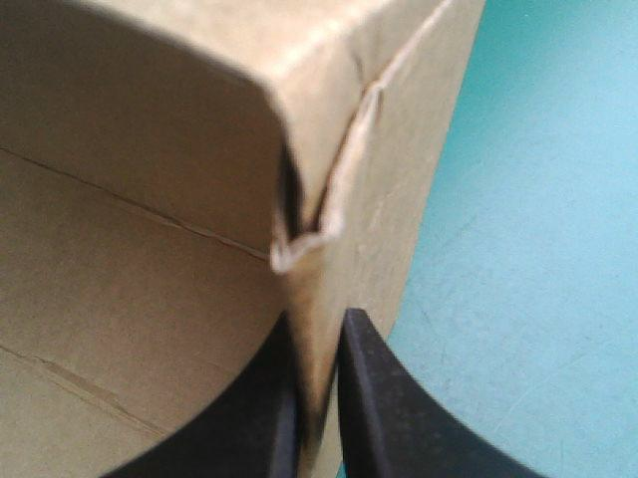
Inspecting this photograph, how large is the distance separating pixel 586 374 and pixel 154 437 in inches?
7.80

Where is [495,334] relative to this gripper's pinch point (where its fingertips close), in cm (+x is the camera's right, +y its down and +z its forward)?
(8.6, 2.6, 12.2)

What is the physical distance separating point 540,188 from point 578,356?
0.310ft

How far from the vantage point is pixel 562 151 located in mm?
295

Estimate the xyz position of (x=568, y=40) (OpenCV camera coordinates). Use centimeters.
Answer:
(17.1, -12.0, 33.9)

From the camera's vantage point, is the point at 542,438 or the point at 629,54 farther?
the point at 629,54

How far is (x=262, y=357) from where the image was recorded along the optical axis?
9.4 centimetres

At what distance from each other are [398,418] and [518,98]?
0.946 ft

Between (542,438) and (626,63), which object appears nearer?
(542,438)

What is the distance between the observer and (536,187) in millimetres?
284

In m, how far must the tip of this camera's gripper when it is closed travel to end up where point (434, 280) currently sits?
0.149

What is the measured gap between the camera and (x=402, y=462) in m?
0.062

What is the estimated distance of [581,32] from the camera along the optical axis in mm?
342

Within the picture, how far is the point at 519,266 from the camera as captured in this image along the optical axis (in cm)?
26.1

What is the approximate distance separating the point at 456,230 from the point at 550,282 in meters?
0.054

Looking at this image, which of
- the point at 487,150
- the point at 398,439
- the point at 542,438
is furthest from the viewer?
the point at 487,150

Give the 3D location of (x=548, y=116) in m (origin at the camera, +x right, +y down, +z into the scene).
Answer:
(0.143, -0.062, 0.308)

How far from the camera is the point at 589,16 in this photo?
1.144 ft

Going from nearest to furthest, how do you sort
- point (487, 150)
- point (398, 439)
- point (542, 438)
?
point (398, 439)
point (542, 438)
point (487, 150)

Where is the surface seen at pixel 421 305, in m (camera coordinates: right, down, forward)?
(0.053, 0.046, 0.253)

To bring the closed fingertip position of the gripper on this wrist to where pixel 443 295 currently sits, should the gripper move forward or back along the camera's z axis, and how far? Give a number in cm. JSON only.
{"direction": "forward", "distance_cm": 13.2}

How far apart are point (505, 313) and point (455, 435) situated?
195 millimetres

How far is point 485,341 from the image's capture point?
0.243m

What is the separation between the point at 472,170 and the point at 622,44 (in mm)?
151

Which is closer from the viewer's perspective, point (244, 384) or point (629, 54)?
point (244, 384)

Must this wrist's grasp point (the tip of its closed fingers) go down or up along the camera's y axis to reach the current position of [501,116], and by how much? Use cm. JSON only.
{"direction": "up", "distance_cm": 9.5}

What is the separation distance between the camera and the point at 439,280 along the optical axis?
259 mm
